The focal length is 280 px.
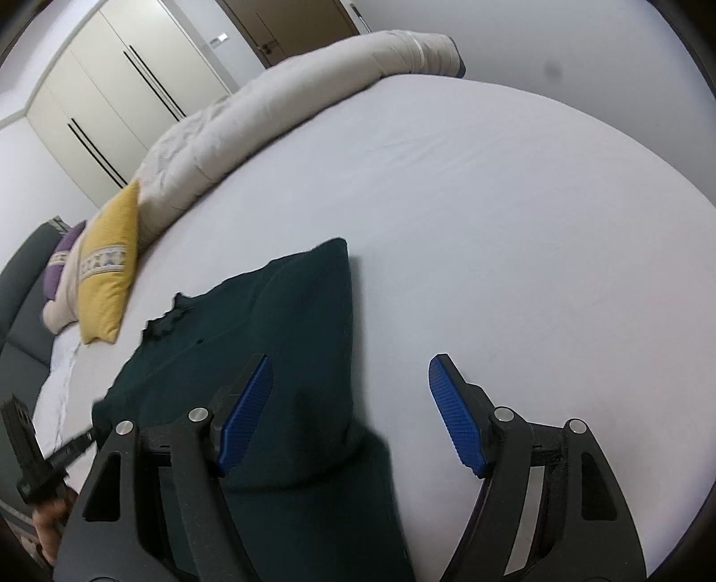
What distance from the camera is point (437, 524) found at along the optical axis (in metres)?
0.094

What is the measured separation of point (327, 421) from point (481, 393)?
0.093 meters

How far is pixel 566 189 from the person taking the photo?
0.472 ft

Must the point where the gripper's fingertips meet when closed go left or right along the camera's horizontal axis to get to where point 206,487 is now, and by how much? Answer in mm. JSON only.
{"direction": "left", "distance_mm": 36}

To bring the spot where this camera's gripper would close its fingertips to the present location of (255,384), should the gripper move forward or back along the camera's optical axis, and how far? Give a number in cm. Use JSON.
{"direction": "back", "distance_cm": 3.6}

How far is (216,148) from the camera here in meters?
0.525

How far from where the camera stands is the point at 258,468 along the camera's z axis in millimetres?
140

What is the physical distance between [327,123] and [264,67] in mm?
2313

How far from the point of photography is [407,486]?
0.113m

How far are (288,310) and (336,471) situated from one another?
11.0 centimetres

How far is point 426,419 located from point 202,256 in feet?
1.263

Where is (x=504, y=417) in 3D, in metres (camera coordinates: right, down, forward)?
(0.047, 0.038, 0.071)

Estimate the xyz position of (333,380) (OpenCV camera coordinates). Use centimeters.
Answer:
(-1.2, 5.1, 15.9)

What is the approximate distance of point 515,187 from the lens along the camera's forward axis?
170mm

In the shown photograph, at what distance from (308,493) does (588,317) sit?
0.581 ft

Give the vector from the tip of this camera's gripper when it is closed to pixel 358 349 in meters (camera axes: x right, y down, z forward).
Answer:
(0.003, -0.001, 0.042)

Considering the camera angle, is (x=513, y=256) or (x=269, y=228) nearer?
(x=513, y=256)

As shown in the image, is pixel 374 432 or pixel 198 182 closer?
pixel 374 432

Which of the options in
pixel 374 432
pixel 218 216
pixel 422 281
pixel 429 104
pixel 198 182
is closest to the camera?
pixel 374 432

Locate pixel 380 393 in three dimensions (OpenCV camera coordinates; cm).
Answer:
(1.5, 5.6, 14.9)

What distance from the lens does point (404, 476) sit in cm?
11.7

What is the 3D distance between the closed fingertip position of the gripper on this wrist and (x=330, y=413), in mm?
39

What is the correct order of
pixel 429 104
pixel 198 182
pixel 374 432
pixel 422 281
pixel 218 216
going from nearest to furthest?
1. pixel 374 432
2. pixel 422 281
3. pixel 429 104
4. pixel 218 216
5. pixel 198 182

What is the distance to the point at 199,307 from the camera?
284 mm

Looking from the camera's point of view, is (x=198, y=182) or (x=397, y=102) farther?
(x=198, y=182)

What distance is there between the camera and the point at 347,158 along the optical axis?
31.8 cm

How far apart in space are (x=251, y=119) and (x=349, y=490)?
2.172ft
